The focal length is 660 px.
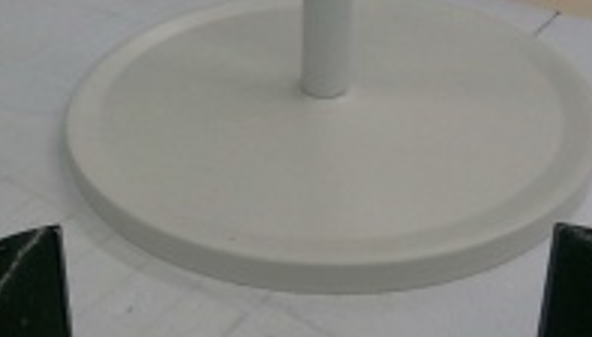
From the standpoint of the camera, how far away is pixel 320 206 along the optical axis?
0.684ft

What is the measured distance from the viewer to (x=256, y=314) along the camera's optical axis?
0.186m

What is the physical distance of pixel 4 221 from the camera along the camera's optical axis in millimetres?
218

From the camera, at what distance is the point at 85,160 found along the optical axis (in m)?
0.229

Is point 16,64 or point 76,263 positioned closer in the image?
point 76,263

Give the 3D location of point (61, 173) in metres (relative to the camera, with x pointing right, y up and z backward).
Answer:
(-0.089, -0.002, -0.242)

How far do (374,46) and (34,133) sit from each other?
0.497 ft

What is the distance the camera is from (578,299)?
94mm

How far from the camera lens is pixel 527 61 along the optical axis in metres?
0.290

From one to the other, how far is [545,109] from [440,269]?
97mm

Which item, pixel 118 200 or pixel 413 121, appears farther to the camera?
pixel 413 121

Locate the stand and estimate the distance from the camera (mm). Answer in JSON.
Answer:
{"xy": [443, 163], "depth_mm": 229}

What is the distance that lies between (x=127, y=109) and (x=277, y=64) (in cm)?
6.9

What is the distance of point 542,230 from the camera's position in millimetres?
212

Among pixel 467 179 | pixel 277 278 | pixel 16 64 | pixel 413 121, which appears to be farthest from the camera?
pixel 16 64

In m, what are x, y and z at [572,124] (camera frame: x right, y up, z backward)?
(0.100, 0.015, -0.251)

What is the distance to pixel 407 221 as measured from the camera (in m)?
0.204

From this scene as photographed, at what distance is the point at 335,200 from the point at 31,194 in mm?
110
